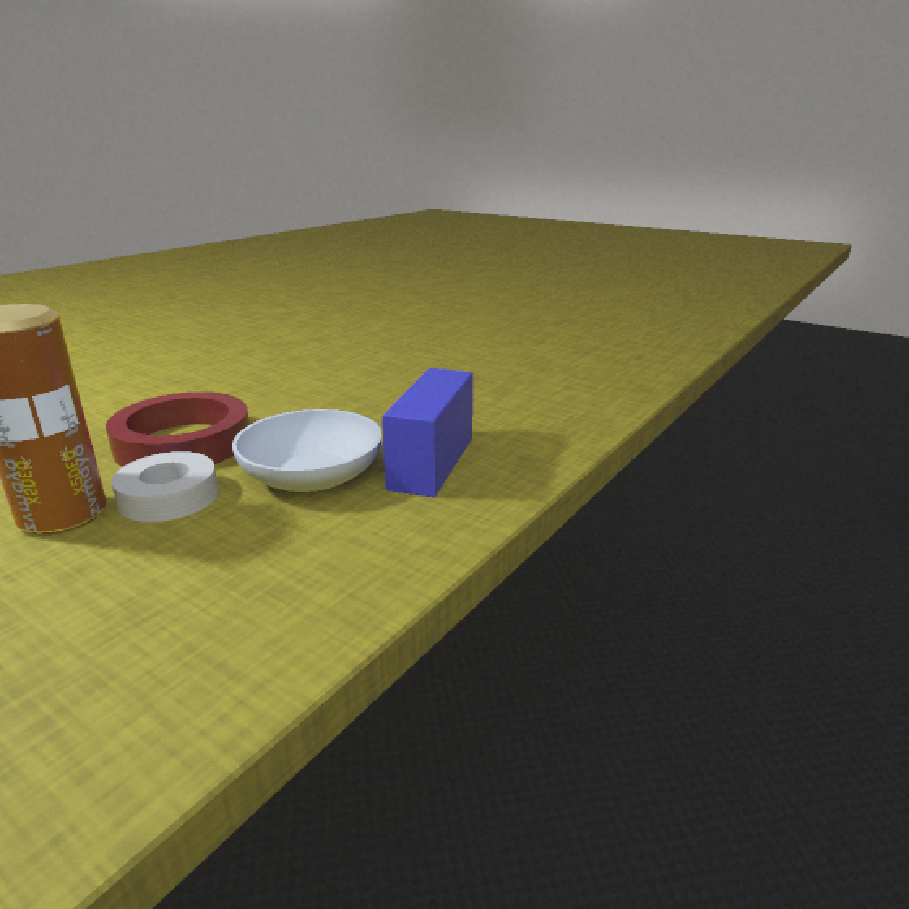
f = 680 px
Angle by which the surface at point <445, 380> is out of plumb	90°
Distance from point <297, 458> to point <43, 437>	170 mm
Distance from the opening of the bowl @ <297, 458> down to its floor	27 mm
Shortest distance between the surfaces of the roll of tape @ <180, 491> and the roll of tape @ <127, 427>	6 mm
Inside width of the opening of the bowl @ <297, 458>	99 mm
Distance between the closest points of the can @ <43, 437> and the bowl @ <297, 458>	84 mm
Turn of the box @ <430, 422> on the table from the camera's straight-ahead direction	16°
